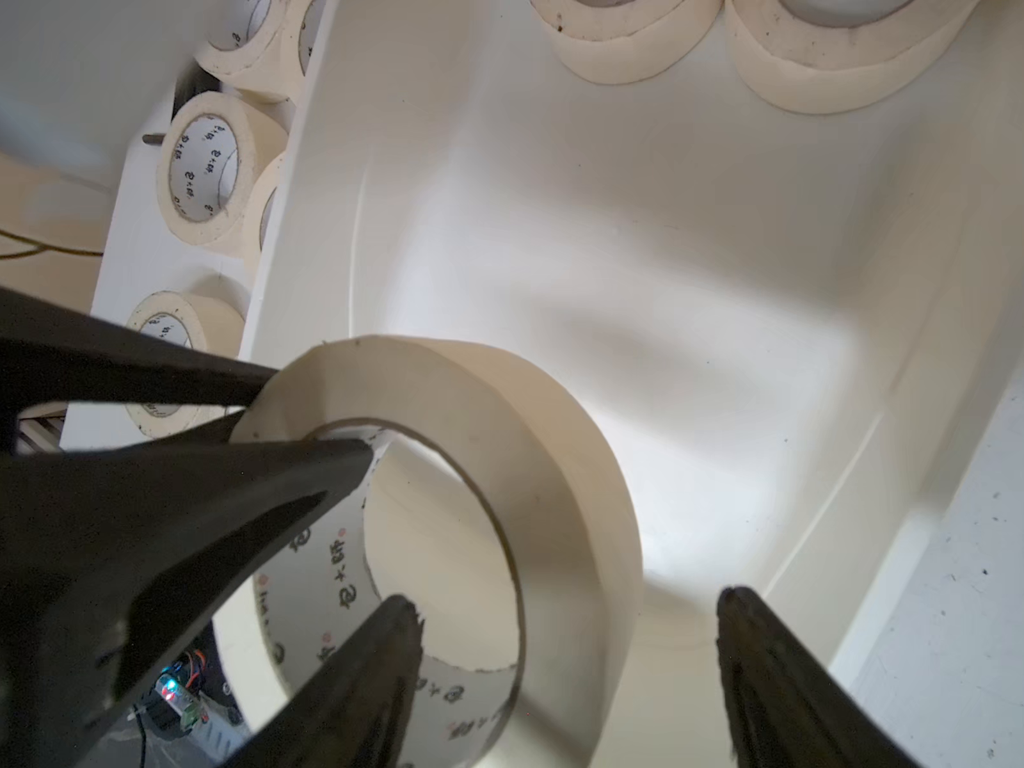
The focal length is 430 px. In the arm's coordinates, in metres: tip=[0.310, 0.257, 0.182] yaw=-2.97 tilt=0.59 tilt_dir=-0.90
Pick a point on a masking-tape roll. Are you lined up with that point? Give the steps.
Masking-tape roll: pixel (817, 70)
Spot straight below the gripper: (652, 485)
Offset right in the picture ~ 0.080 m
Offset up in the picture ~ 0.192 m
Picture right, in the arm's axes = (cos(yaw), sin(yaw)) = (cos(-2.97), sin(-2.97)) = (-0.985, -0.171)
Picture up, in the arm's axes = (-sin(yaw), cos(yaw)) = (0.171, -0.985)
Move = offset right * picture right + offset up * picture up = 0.080 * (-0.985, -0.171) + 0.192 * (0.171, -0.985) = (-0.046, -0.203) m
Goal = tip + move = (0.310, 0.257) + (-0.046, -0.203) = (0.264, 0.054) m
Length of the move = sqrt((-0.046)**2 + (-0.203)**2) = 0.208 m
Lined up (within 0.02 m)? 0.208 >= 0.02, so no
